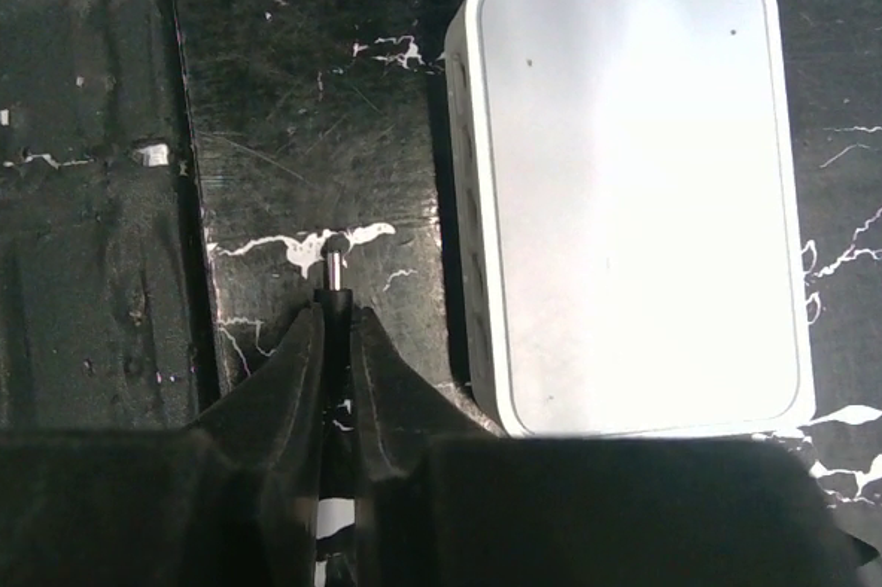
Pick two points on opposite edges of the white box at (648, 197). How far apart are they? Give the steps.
True size ≈ 7.1 cm
Opposite edges: (458, 213), (792, 185)
Apparent size = √((792 − 458)² + (213 − 185)²) = 335 px
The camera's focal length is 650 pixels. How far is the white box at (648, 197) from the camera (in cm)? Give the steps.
Distance from the camera = focal length × true size / apparent size = 650 × 7.1 / 335 = 13.8 cm
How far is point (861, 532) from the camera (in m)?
0.031
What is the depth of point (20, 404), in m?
0.152
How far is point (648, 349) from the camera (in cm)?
13.5
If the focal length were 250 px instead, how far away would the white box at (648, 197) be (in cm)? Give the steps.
Distance from the camera = focal length × true size / apparent size = 250 × 7.1 / 335 = 5.3 cm
